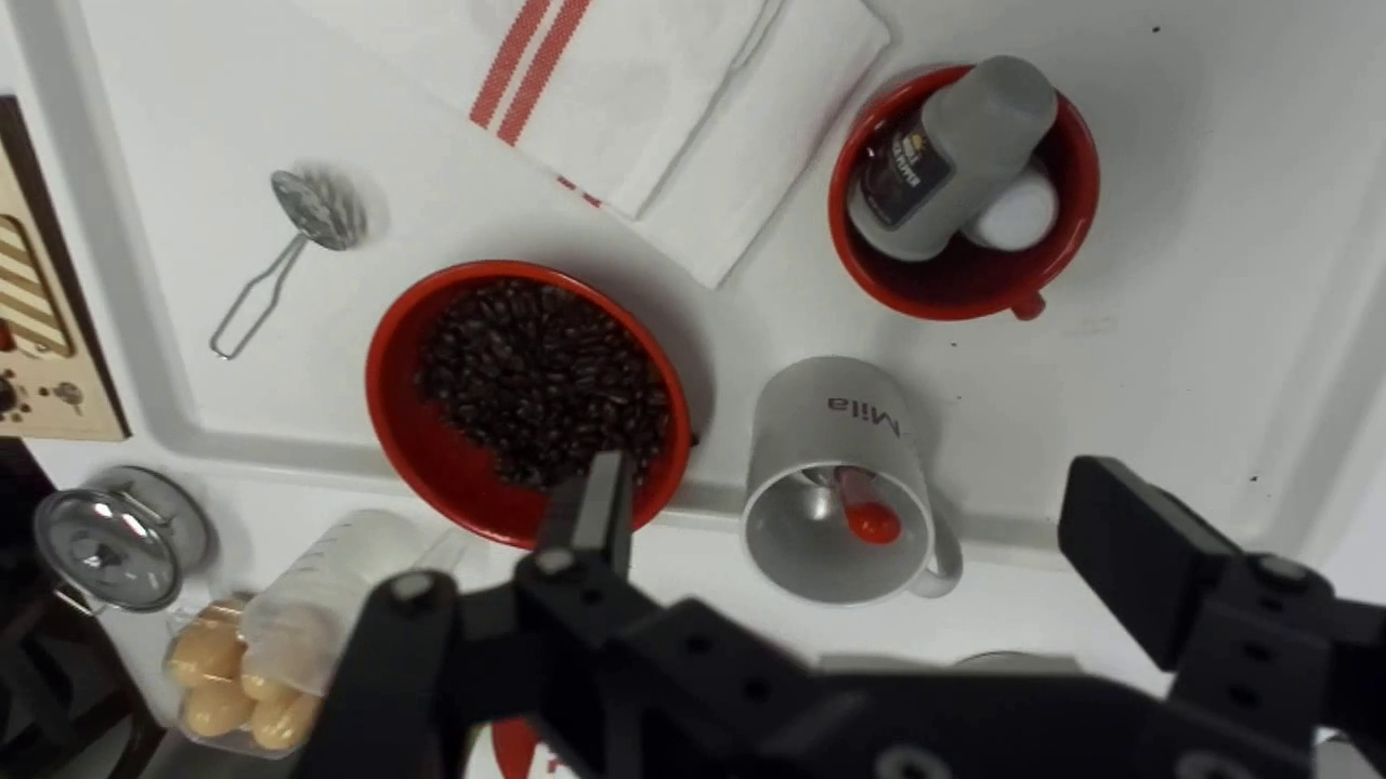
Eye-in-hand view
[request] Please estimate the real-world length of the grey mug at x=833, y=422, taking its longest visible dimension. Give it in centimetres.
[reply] 11.9 centimetres
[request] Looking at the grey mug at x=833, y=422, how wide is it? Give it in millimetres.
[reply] 78 millimetres
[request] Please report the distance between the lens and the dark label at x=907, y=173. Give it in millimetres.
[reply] 266 millimetres
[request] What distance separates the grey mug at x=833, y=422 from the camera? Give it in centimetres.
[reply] 34.8 centimetres
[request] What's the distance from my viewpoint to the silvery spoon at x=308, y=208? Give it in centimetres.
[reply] 40.4 centimetres
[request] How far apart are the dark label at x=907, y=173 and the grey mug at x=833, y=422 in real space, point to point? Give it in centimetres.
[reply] 12.0 centimetres
